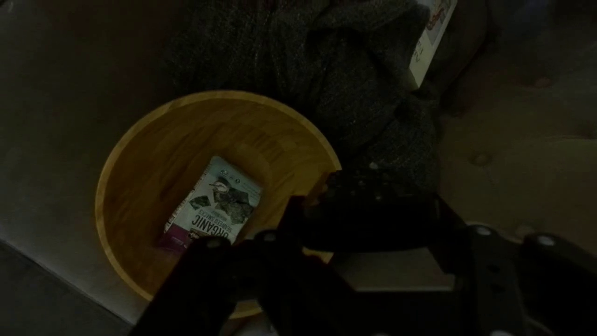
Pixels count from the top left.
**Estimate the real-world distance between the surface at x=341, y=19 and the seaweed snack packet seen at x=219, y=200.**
0.28 metres

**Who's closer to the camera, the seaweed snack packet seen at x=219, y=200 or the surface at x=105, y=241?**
the surface at x=105, y=241

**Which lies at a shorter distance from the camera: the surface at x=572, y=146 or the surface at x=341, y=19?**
the surface at x=341, y=19

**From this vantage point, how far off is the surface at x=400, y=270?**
0.47 metres

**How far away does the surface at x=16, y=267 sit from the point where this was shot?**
0.50 metres

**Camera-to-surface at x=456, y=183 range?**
0.50 metres

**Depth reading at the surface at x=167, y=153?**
0.44 metres

